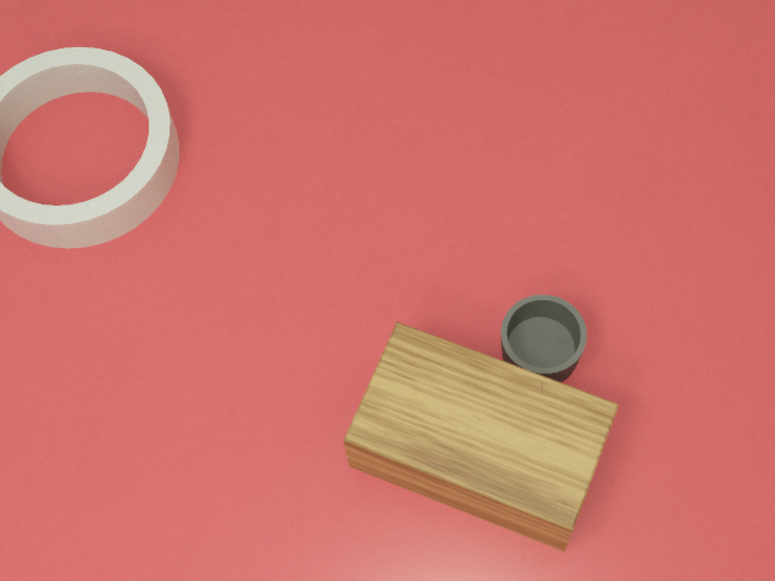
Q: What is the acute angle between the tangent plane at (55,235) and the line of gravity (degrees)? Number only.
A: 0
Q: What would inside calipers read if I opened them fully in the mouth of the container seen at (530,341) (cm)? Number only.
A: 3
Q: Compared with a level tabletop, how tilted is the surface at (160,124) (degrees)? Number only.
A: 0
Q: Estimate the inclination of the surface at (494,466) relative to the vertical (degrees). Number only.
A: 90
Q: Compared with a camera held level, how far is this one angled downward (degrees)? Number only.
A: 66
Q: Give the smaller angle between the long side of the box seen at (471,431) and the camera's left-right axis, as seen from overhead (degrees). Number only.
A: 23
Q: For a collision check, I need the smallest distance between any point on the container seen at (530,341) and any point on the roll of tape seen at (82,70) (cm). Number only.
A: 17
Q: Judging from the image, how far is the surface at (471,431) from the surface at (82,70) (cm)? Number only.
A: 26
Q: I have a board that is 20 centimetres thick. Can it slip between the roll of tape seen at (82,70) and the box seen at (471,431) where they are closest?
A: nope
